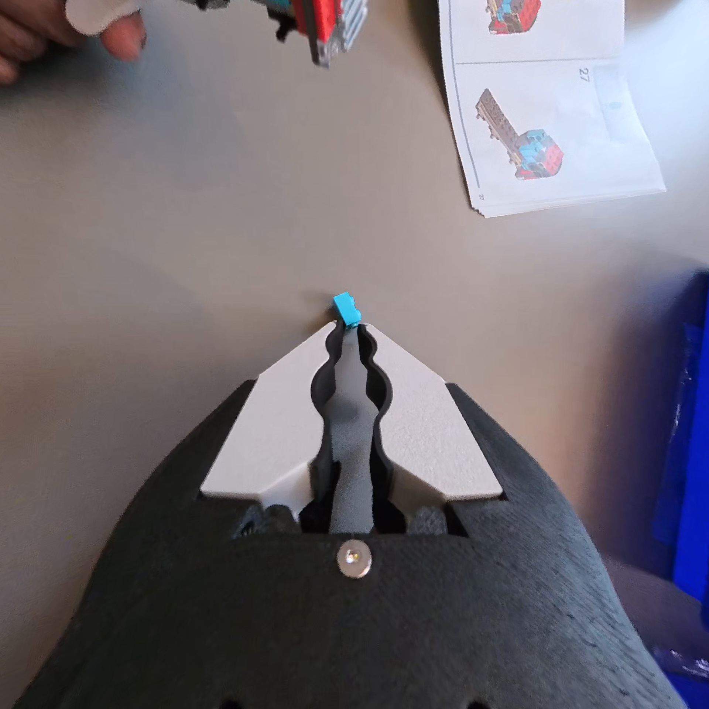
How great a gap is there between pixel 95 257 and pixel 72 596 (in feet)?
0.507

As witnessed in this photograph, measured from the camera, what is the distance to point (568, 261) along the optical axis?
0.176m

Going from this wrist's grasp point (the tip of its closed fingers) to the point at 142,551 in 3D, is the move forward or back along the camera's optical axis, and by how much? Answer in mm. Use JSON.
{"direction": "back", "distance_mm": 99}

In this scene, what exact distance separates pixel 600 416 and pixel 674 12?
0.989 feet

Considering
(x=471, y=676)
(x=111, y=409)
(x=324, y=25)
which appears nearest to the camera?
(x=471, y=676)

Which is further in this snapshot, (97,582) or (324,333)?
(324,333)

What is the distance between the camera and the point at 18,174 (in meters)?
0.153

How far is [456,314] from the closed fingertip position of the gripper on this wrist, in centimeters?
5.9

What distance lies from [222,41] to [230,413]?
0.746ft

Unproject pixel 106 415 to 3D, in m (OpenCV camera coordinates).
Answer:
(-0.116, 0.029, 0.140)

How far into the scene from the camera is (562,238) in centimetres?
17.8

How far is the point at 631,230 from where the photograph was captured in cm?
18.3

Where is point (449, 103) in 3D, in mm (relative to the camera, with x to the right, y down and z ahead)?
(59, -155, 183)

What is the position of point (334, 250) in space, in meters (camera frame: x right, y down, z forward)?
(-0.011, -0.057, 0.164)

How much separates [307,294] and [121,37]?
129 mm

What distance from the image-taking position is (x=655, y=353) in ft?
0.563

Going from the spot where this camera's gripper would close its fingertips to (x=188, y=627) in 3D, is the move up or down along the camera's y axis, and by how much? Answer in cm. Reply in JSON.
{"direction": "down", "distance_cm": 5.4}

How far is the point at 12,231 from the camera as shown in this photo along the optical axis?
14.8cm

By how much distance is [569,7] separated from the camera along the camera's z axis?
0.188m

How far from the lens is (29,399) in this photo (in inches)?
5.41

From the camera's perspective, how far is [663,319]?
176 millimetres

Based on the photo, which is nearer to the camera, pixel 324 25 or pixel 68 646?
pixel 68 646

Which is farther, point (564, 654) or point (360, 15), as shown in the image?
point (360, 15)

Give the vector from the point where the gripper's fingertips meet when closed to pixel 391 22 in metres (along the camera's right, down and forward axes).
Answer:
(0.025, -0.198, 0.038)

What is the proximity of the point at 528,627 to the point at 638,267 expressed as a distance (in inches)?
8.66

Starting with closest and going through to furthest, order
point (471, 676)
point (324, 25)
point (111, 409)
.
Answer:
point (471, 676), point (324, 25), point (111, 409)

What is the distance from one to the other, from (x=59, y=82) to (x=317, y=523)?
272 mm
